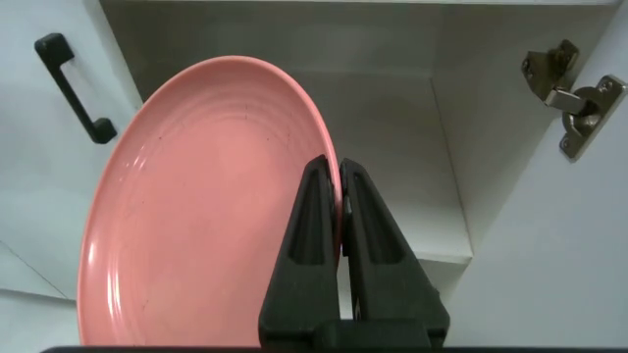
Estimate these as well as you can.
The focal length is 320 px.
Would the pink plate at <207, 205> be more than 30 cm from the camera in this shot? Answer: nope
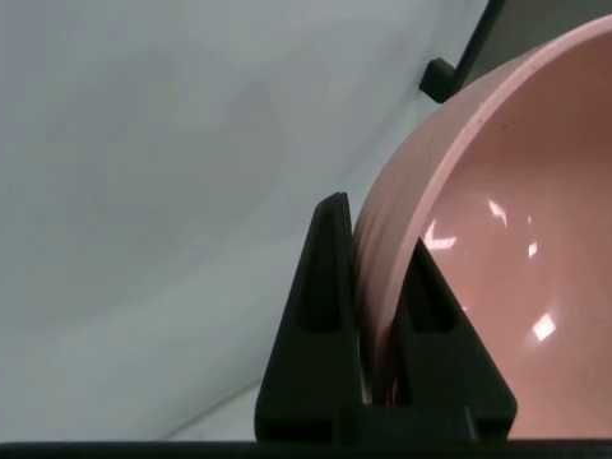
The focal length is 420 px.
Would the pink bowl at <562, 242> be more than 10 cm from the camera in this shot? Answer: yep
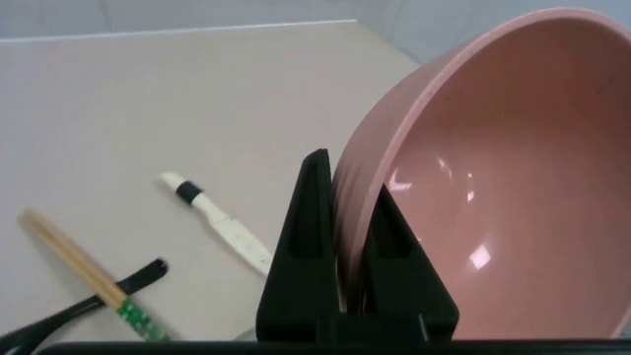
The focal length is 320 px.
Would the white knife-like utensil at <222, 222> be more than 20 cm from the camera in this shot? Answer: yep
